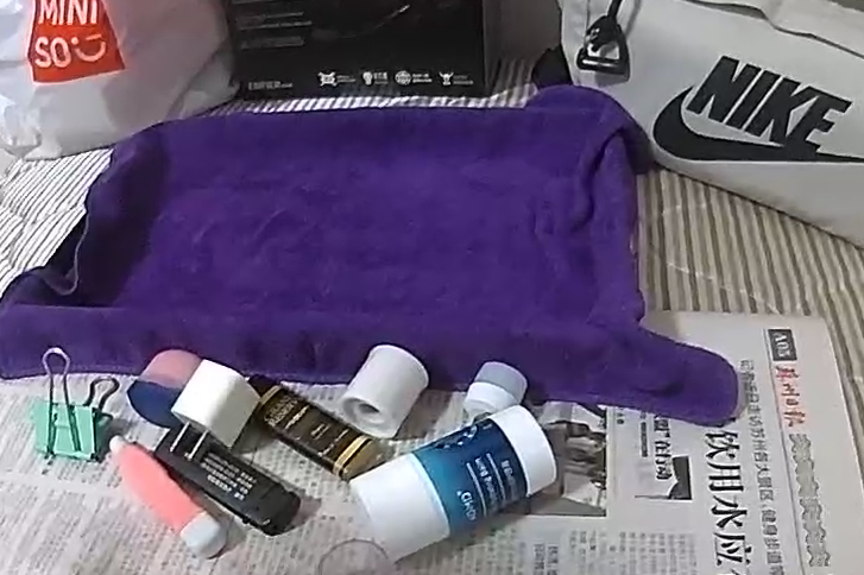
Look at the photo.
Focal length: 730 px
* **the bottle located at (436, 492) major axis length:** 7.5 cm
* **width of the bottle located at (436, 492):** 3.5 cm
